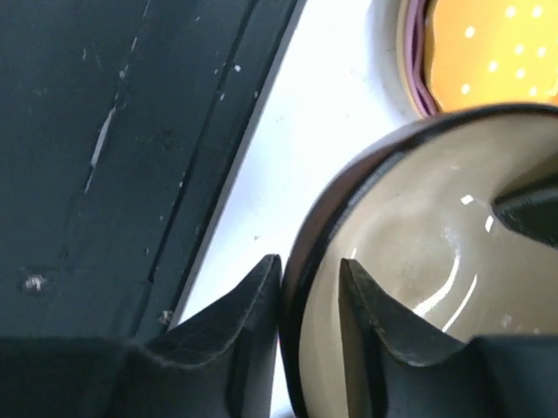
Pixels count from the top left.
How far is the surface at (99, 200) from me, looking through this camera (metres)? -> 0.31m
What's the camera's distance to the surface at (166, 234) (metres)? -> 0.34m
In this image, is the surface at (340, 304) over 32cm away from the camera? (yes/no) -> no
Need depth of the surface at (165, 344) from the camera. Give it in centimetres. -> 8cm
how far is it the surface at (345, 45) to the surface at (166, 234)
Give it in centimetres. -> 20cm
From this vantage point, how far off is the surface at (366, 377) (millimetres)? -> 67mm
